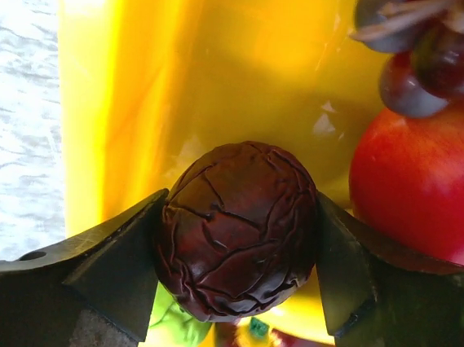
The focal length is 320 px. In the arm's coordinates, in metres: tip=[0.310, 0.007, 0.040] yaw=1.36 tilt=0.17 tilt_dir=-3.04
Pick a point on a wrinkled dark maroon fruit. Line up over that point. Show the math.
Wrinkled dark maroon fruit: at (236, 249)
Going straight down, the gripper lands at: (238, 197)
Offset right in the image ≈ 0.004 m
Offset up in the image ≈ 0.020 m (as if seen from straight overhead; perspective puts the point's pixel below the landing spot)
Image right, in the arm's axes = (cos(yaw), sin(yaw)) = (cos(1.36), sin(1.36)) = (0.209, 0.978)
Image up, in the arm's axes = (-sin(yaw), cos(yaw)) = (-0.978, 0.209)
Move = offset right × image right + offset up × image up = 0.004 × (0.209, 0.978) + 0.020 × (-0.978, 0.209) = (-0.019, 0.008) m
New position = tip + move = (0.310, 0.007) + (-0.019, 0.008) = (0.291, 0.015) m
Distance to move = √((-0.019)² + 0.008²) = 0.021 m
Lined up to begin with (within 0.02 m)? 0.021 ≥ 0.02, so no
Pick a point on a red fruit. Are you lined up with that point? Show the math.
Red fruit: at (431, 184)
Going straight down, the gripper lands at: (238, 197)
Offset right in the image ≈ 0.063 m
Offset up in the image ≈ 0.042 m
Image right, in the arm's axes = (cos(yaw), sin(yaw)) = (cos(1.36), sin(1.36)) = (0.209, 0.978)
Image up, in the arm's axes = (-sin(yaw), cos(yaw)) = (-0.978, 0.209)
Move = offset right × image right + offset up × image up = 0.063 × (0.209, 0.978) + 0.042 × (-0.978, 0.209) = (-0.028, 0.070) m
New position = tip + move = (0.310, 0.007) + (-0.028, 0.070) = (0.282, 0.077) m
Distance to move = √((-0.028)² + 0.070²) = 0.075 m
Lined up (within 0.02 m)? 0.075 ≥ 0.02, so no
